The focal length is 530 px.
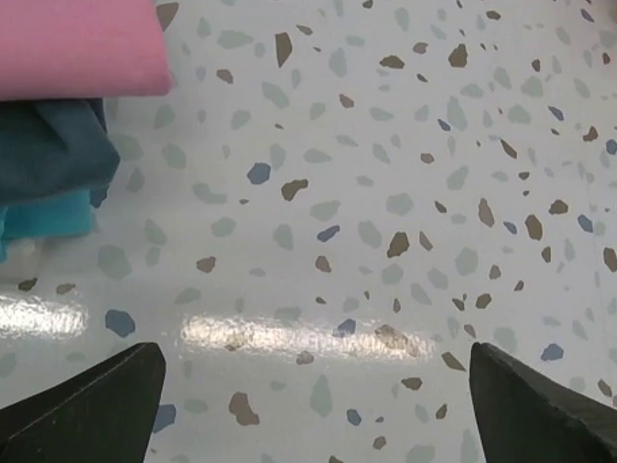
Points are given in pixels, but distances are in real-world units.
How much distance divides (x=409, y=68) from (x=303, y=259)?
0.542 feet

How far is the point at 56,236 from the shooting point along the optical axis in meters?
0.27

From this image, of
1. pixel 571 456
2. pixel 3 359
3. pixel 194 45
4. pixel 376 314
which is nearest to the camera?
pixel 571 456

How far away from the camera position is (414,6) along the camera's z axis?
396 mm

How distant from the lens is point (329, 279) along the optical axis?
0.31 meters

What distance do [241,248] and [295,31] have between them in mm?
155

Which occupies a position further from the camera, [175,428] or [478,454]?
[478,454]

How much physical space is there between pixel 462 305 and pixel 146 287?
0.19 metres

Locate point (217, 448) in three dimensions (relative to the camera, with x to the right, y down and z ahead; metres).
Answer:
(-0.046, 0.109, 0.260)

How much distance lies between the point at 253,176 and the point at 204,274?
0.215ft

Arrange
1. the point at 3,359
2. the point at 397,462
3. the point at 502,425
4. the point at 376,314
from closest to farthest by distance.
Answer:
the point at 502,425, the point at 3,359, the point at 397,462, the point at 376,314

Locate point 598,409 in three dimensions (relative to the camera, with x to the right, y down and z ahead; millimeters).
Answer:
(53, 32, 91)

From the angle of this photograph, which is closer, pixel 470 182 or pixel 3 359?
pixel 3 359

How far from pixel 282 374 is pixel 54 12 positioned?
0.19m

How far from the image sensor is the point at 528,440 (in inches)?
3.89

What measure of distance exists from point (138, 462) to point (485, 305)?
256 mm

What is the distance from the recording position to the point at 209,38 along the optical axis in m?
0.34

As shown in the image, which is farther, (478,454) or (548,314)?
(548,314)

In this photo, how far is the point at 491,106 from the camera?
388 mm

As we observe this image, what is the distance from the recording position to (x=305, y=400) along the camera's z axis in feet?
0.92

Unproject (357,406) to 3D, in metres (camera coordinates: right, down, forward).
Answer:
(0.027, 0.098, 0.287)

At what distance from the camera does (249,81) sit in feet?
1.09

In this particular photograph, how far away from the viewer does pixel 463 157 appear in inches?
14.37
